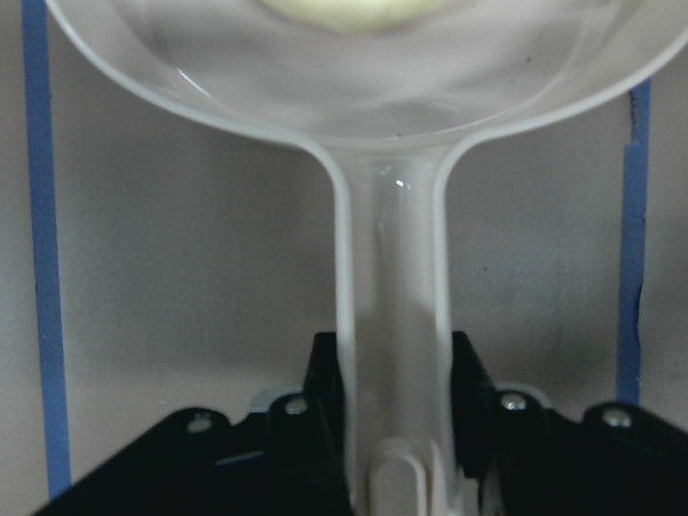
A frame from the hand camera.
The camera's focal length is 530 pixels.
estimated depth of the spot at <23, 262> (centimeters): 21.6
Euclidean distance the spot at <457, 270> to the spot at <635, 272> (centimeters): 7.5
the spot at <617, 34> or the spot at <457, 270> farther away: spot at <457, 270>
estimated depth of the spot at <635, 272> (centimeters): 21.9
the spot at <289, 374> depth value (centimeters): 21.6
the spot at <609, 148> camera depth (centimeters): 21.9
